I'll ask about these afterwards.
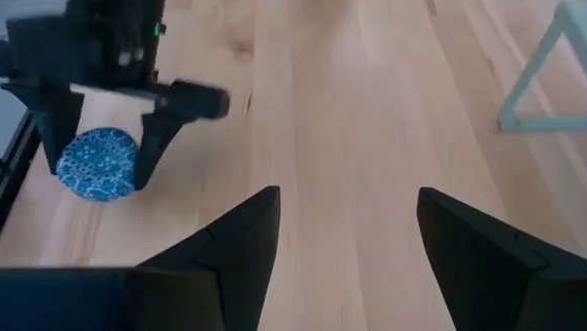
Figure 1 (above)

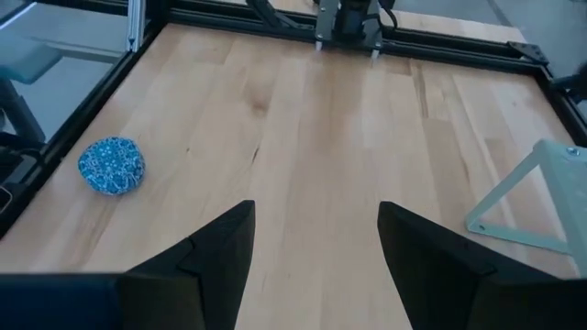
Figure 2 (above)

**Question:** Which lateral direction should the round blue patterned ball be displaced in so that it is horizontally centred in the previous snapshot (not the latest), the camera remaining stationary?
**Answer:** right

